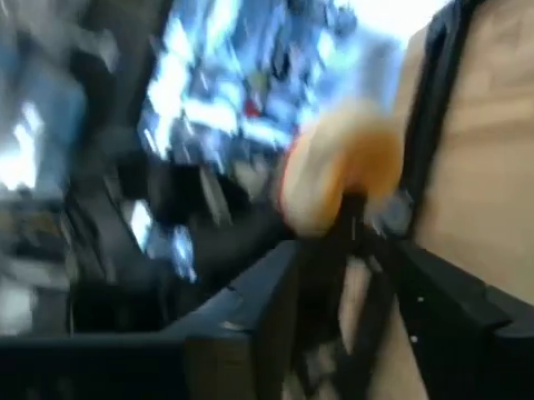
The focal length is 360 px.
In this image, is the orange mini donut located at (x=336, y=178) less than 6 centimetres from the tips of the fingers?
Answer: yes
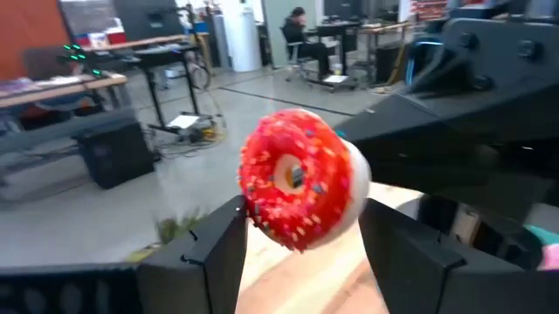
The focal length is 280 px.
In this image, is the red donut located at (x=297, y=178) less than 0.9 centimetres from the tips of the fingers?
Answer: no
